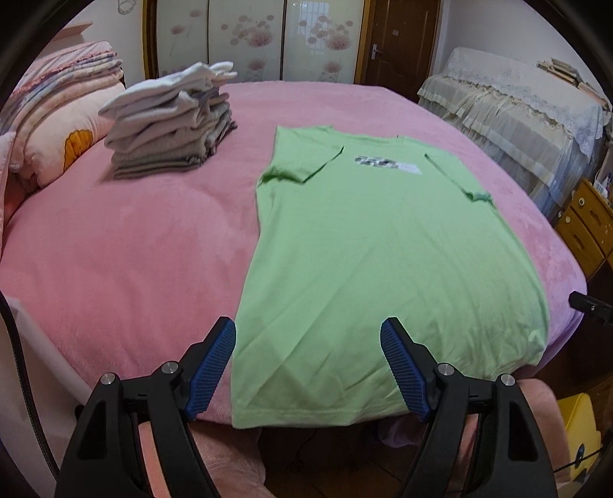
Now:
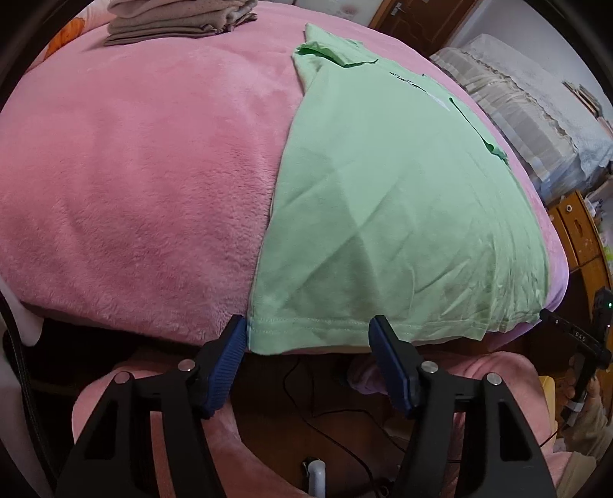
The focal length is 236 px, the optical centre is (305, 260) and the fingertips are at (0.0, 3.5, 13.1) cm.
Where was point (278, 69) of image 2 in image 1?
[243, 213]
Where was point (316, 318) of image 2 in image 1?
[273, 409]
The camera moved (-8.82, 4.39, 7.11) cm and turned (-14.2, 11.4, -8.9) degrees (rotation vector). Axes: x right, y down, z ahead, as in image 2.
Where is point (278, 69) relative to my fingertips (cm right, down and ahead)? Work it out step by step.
Match in image 1: (243, 213)
Lens distortion: significant, but it mostly cancels in the depth
Corrected for the turn = (243, 213) rotated by (14.2, -11.4, 8.9) degrees = (195, 126)
Shift in x = 195 - 278 = -83 px
Pixels from centre = 195 - 305 = -110 px
Depth = (focal length * move right - pixels from centre * move ahead) / shift = (236 * (-8.82) - (-110) * 7.11) / (-83) = (-2081.52 - (-782.1)) / (-83) = -1299.42 / (-83) = 15.7 cm
Right of the camera: about -2.4 cm
Down from the camera: about -16.9 cm
From the fingertips = (right, down, depth) - fingertips = (-2.4, -16.9, 15.7) - (0.0, 3.5, 13.1) = (-2.4, -20.4, 2.6) cm
Between the fingers? no
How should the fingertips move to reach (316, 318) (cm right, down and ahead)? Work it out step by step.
Match in image 1: (273, 409)
Lens distortion: too large to triangulate
Depth by eye: about 11.0 cm
Right of the camera = (x - centre x) * depth / focal length = (316 - 305) * 11.0 / 236 = 0.5 cm
Down from the camera = (y - centre y) * depth / focal length = (318 - 260) * 11.0 / 236 = 2.7 cm
From the fingertips = (right, down, depth) - fingertips = (0.5, 2.7, 11.0) - (0.0, 3.5, 13.1) = (0.5, -0.8, -2.1) cm
Between the fingers? maybe
